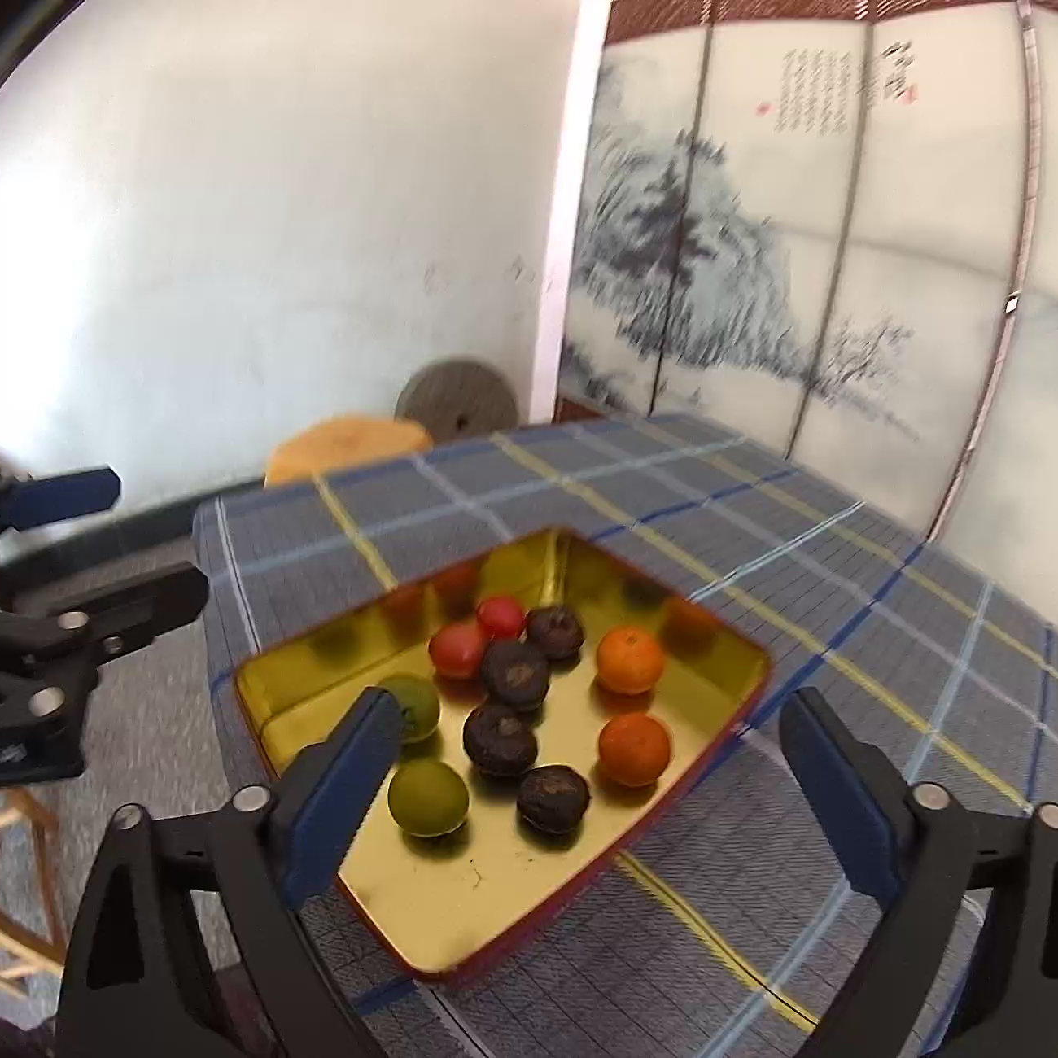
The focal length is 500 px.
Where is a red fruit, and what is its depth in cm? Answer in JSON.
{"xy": [460, 644], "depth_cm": 26.9}
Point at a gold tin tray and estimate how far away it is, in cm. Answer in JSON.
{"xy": [451, 902], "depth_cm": 17.2}
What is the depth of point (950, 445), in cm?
74.2
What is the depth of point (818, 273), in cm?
98.3
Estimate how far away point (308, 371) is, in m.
1.349
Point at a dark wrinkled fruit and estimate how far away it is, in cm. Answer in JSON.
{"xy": [500, 744], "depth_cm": 22.2}
